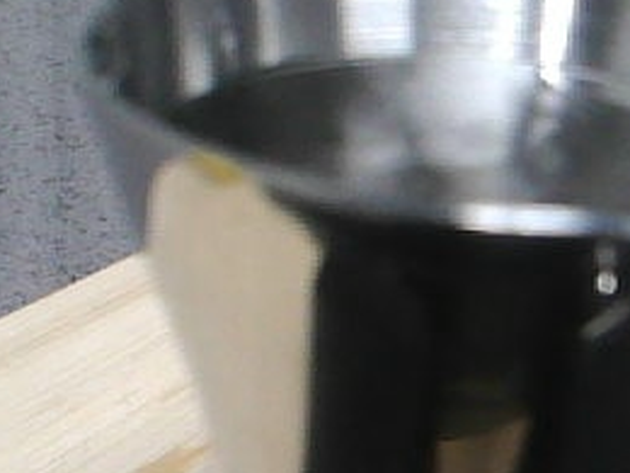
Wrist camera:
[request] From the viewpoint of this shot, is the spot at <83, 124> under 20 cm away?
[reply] Nope
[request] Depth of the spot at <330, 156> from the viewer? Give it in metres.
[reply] Looks like 0.084 m.
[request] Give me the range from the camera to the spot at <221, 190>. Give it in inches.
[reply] The depth is 2.0 in.
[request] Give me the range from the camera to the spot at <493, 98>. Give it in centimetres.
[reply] Estimated at 8.9 cm.
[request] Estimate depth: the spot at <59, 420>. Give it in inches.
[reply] Roughly 10.8 in.
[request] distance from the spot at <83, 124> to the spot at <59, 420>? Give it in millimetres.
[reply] About 198 mm, straight-line.
